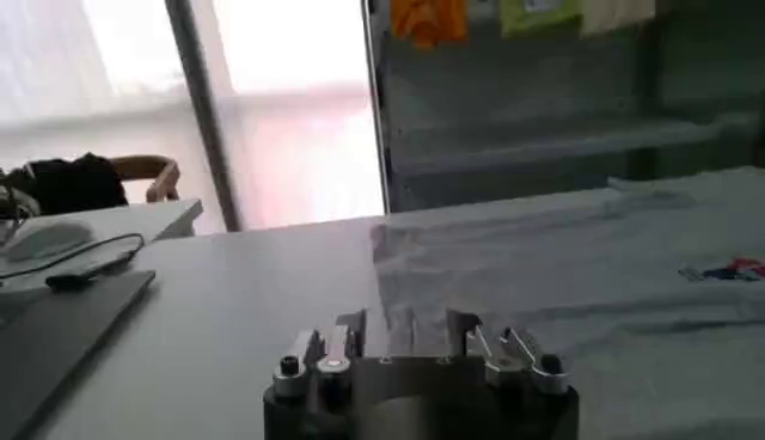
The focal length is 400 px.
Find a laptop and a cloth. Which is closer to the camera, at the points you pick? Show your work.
Laptop: at (56, 328), depth ≈ 33.6 cm
Cloth: at (428, 22), depth ≈ 92.5 cm
Compare the depths: 33.6 < 92.5
Answer: laptop
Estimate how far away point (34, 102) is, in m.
1.575
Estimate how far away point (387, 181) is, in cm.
97.4
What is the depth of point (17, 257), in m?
0.530
